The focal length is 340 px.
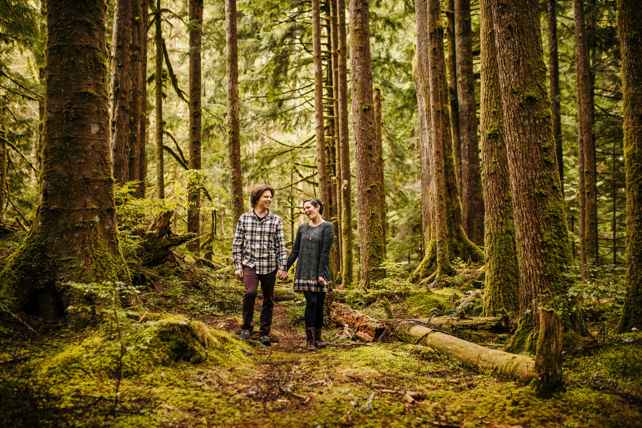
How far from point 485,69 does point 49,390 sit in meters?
7.52

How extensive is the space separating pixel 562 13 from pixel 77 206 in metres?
20.9

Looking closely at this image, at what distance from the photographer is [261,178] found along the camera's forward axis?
52.0ft

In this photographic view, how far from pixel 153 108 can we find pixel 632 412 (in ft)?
56.3

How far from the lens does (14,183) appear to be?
10.8 metres

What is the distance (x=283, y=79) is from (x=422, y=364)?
1426 centimetres

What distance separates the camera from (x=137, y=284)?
6227mm

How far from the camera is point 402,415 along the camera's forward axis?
2.80 m

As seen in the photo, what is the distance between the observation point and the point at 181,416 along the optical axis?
256cm

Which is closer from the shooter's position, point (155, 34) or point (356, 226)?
point (155, 34)

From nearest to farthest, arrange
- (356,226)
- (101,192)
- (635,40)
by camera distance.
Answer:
(101,192) → (635,40) → (356,226)

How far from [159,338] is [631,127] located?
692 cm

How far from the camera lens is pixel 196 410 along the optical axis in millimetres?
2695

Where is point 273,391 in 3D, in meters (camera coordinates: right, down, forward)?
(-0.46, 1.71, 3.27)

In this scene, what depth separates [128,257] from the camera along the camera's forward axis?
21.3 feet

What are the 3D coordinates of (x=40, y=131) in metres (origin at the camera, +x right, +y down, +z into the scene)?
(-9.62, -2.84, 11.64)

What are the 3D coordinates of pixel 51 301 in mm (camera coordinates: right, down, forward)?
(-2998, 971, 3766)

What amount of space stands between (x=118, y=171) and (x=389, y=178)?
12.2 meters

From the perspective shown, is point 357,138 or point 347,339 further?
point 357,138

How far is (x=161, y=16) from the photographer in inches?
480

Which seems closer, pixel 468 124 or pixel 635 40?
pixel 635 40

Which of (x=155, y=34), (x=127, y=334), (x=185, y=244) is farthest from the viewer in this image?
(x=155, y=34)

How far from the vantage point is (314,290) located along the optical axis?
5.13m
